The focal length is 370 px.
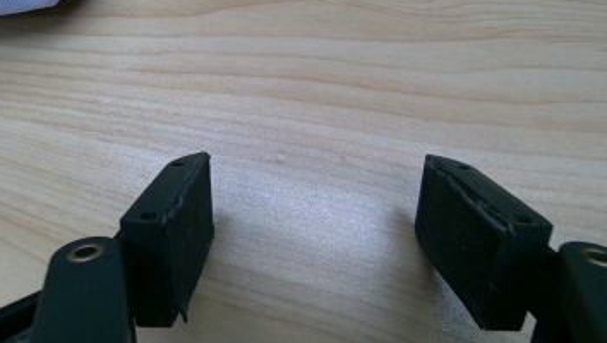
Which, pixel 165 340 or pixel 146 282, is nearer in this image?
pixel 146 282

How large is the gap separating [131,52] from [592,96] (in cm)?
16.8

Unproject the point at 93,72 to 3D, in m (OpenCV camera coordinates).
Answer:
(-0.076, -0.036, 0.131)

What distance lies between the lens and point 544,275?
6.6cm

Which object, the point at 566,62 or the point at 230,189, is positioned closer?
the point at 230,189

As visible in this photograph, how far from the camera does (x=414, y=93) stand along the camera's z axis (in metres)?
0.13

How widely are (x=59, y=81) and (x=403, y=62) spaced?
125mm

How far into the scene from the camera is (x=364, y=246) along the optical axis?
0.346ft

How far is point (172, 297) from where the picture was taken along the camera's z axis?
0.07 metres

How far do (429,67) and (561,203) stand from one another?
0.06 m

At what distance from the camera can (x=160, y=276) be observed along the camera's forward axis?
0.07m

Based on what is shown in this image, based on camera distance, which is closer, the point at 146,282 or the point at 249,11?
the point at 146,282

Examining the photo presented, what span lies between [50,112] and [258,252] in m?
0.09

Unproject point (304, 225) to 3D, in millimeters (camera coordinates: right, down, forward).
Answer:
(0, 15, 107)

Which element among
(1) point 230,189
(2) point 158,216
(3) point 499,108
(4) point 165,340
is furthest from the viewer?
(3) point 499,108

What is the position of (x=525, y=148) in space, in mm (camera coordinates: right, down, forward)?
(72, -8, 124)

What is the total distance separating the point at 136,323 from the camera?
68mm

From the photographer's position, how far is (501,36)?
14.9cm

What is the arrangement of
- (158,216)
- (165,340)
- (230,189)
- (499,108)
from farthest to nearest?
(499,108), (230,189), (165,340), (158,216)

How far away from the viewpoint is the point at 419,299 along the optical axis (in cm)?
9.9

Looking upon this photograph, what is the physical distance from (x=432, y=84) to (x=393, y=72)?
0.57 inches

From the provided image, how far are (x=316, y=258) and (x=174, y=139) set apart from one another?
59mm

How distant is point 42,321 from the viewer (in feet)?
0.16
